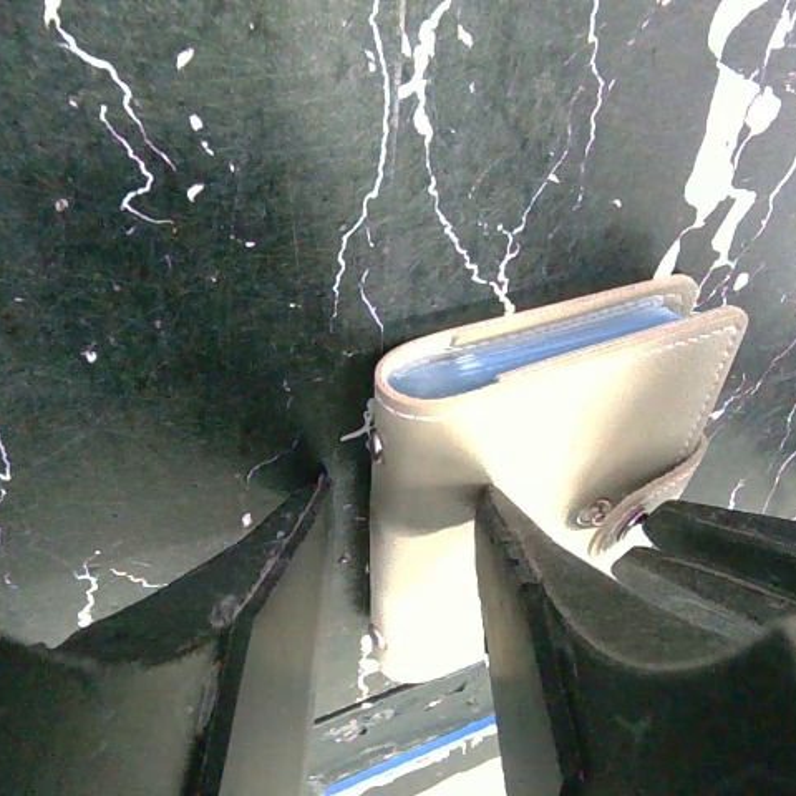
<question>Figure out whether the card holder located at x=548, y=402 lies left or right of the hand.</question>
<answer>right</answer>
